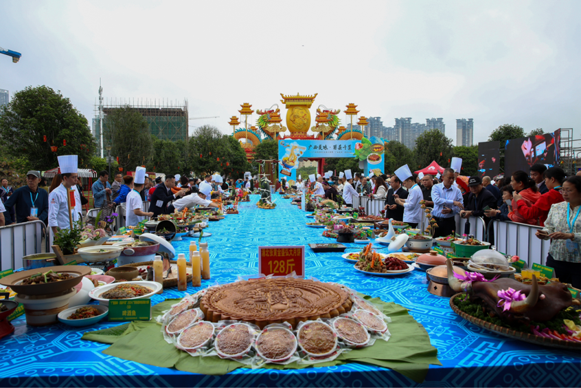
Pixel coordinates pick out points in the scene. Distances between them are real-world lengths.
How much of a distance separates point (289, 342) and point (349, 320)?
39cm

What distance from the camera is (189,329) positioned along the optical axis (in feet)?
5.84

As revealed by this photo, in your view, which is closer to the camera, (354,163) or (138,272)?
(138,272)

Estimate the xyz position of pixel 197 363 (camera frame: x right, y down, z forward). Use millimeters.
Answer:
(-423, 769, 1529)

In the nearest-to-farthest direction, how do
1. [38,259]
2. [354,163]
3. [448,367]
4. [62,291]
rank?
1. [448,367]
2. [62,291]
3. [38,259]
4. [354,163]

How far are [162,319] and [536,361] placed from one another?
1914 mm

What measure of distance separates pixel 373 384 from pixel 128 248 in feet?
7.47

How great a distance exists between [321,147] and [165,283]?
85.7 feet

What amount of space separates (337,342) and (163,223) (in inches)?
121

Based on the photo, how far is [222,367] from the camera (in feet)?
4.91

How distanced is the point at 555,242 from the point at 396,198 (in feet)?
12.3

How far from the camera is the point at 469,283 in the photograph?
1.99 meters

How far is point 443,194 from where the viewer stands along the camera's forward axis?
18.2ft

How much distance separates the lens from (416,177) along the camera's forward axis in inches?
407

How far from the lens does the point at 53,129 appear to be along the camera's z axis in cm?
1667

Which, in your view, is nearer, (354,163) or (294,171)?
(294,171)

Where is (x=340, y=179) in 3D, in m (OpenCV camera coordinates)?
(2.18, -0.62, 14.71)

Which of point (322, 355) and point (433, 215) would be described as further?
point (433, 215)

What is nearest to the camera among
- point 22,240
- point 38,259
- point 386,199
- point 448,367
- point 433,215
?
point 448,367

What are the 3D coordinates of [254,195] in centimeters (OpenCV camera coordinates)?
(-190, 9, 1773)

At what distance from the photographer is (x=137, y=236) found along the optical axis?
404 cm

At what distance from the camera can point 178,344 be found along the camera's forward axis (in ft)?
5.48

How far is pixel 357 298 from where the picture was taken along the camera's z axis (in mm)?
2146
